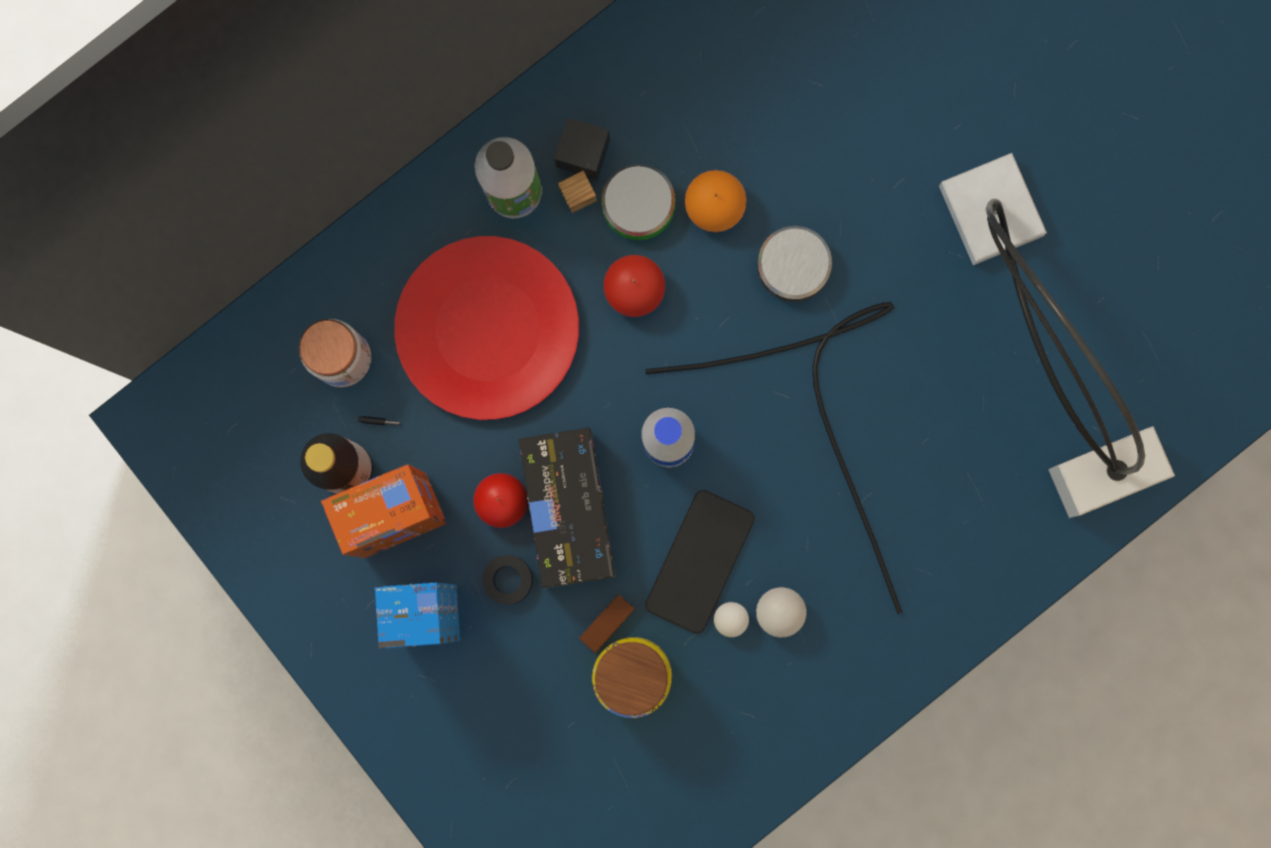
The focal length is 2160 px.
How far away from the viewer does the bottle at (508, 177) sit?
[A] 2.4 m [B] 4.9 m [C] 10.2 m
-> [A] 2.4 m
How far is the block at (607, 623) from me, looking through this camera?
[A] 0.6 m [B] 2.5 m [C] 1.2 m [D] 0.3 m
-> [B] 2.5 m
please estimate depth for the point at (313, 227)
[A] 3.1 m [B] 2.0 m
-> [A] 3.1 m
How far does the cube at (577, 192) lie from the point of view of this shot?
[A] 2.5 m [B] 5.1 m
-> [A] 2.5 m
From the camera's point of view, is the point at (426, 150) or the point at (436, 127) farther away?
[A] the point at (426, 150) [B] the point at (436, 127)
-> [B] the point at (436, 127)
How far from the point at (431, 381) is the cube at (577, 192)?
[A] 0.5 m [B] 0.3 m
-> [B] 0.3 m
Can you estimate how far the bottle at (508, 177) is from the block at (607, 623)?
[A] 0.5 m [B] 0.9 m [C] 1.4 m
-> [A] 0.5 m
